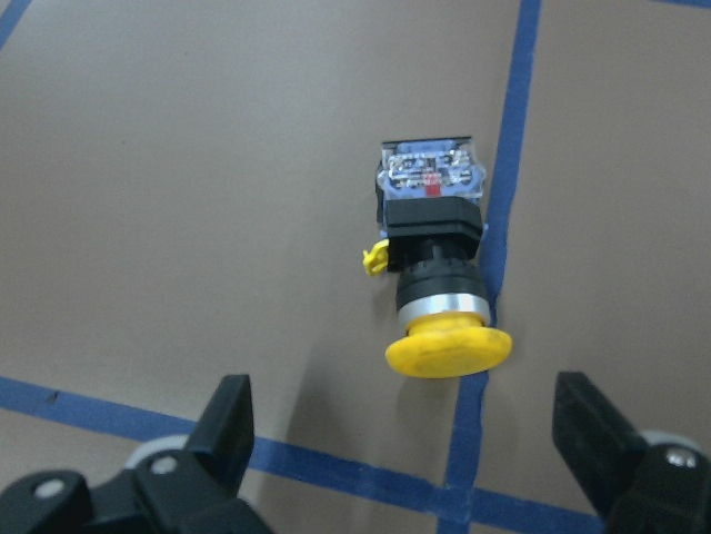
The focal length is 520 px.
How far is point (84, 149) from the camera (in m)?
0.218
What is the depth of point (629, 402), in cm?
17.2
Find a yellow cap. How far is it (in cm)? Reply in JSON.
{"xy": [450, 344], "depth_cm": 14.8}
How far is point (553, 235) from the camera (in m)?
0.197
